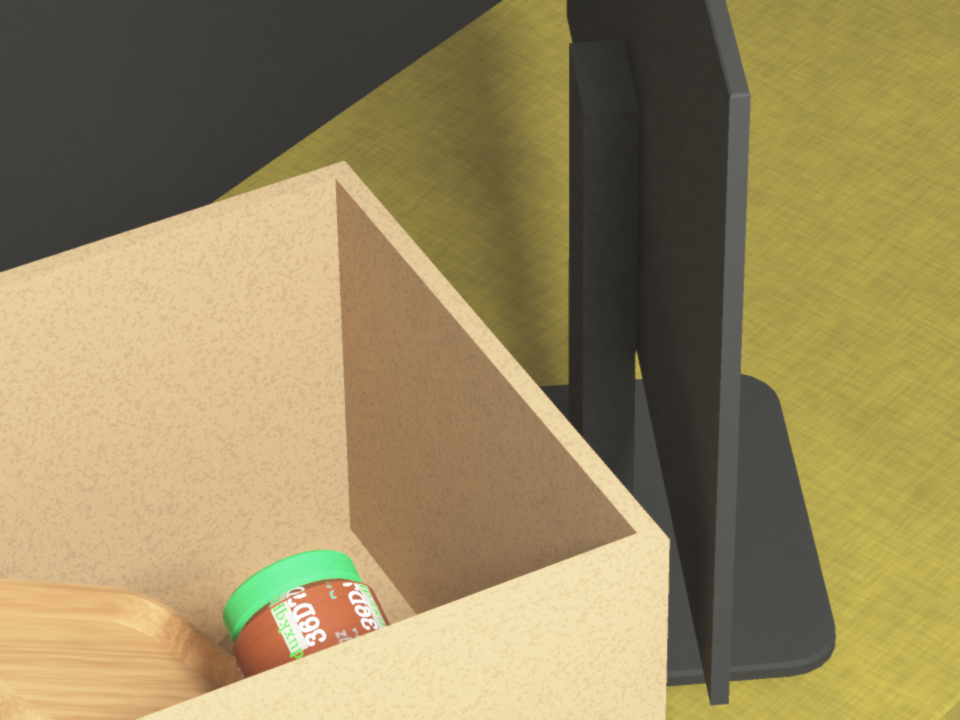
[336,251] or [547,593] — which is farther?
[336,251]

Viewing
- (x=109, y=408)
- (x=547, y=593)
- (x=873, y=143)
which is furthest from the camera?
(x=873, y=143)

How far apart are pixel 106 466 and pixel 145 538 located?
2.17 inches

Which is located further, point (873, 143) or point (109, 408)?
point (873, 143)

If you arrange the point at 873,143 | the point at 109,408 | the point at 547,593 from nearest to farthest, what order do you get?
the point at 547,593 → the point at 109,408 → the point at 873,143

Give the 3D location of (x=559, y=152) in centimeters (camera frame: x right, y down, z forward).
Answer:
(4.4, -11.5, 230.0)

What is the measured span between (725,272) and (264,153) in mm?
1186

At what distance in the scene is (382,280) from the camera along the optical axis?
190.5cm

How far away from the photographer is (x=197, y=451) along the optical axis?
1.976m

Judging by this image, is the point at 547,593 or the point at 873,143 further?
the point at 873,143

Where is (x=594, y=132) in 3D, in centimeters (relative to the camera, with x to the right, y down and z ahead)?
(5.1, -10.2, 186.0)

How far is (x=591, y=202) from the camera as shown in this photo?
1885mm

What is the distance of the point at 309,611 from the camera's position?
177.0cm

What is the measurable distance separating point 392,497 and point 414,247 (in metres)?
0.160

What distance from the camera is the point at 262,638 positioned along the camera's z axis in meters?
1.773

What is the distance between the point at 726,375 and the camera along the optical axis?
65.14 inches

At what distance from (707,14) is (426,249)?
2.087ft

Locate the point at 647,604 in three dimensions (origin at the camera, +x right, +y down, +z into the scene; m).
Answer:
(0.070, 0.102, 1.740)

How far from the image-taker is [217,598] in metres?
2.018

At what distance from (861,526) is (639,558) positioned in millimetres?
358

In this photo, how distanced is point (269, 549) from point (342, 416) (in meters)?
0.080

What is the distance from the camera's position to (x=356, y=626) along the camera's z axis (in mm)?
1771

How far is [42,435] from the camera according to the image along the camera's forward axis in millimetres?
1922
